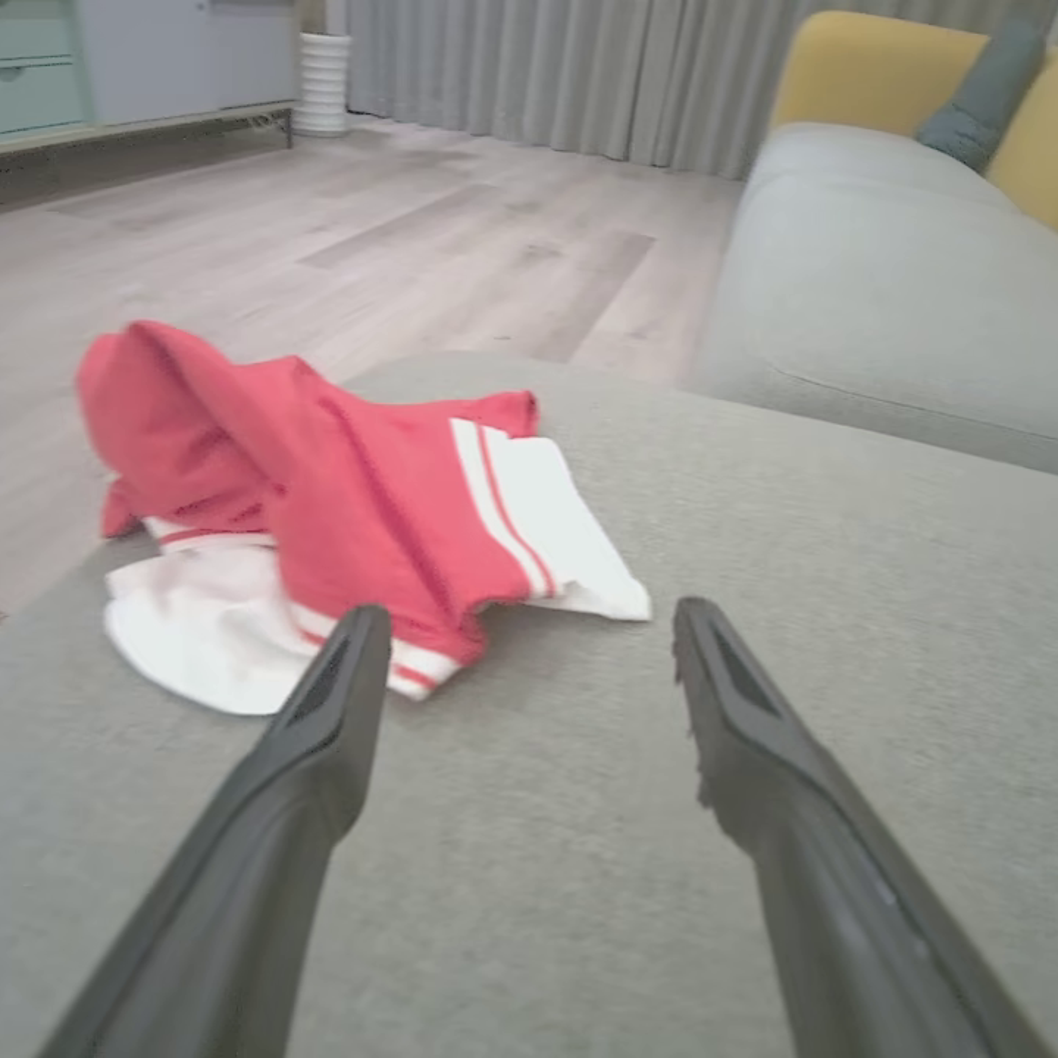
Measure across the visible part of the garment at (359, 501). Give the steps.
Actual size ≈ 19.1 cm
Edge pixels: (104, 527), (570, 481)
Size in pixels = √((570 − 104)² + (527 − 481)²) = 468 px
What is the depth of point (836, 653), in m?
0.252
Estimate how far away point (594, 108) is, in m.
3.349
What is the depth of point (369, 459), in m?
0.260
